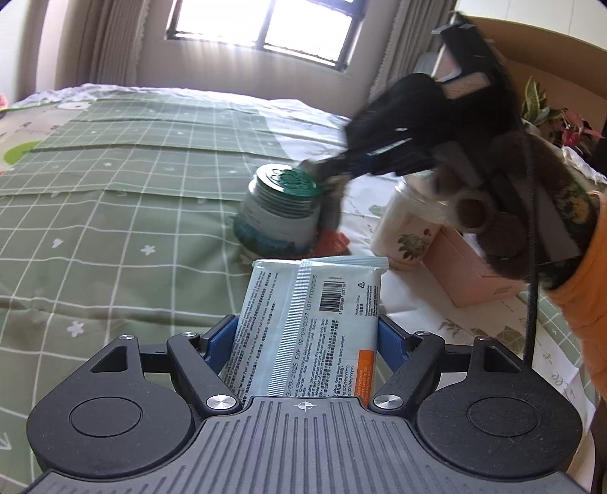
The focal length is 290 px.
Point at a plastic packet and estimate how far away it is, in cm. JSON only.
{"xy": [306, 333], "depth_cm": 12.7}
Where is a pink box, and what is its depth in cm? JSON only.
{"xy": [462, 273], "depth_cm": 31.1}
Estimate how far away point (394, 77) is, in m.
1.88
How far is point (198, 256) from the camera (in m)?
0.26
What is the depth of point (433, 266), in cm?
36.0
